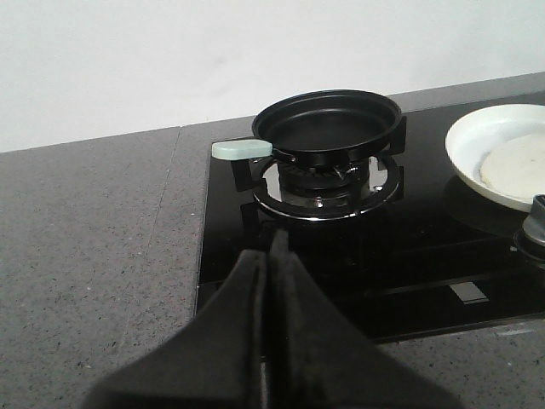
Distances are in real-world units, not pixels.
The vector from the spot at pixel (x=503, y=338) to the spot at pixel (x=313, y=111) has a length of 33.6 centimetres.
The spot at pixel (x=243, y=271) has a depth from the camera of 10.2 centimetres.
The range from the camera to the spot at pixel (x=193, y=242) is 45.6 centimetres.
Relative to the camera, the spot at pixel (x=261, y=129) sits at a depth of 49.7 centimetres.
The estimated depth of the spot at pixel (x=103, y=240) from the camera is 48.0 centimetres.
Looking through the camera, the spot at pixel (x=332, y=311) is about 8.1 centimetres away.
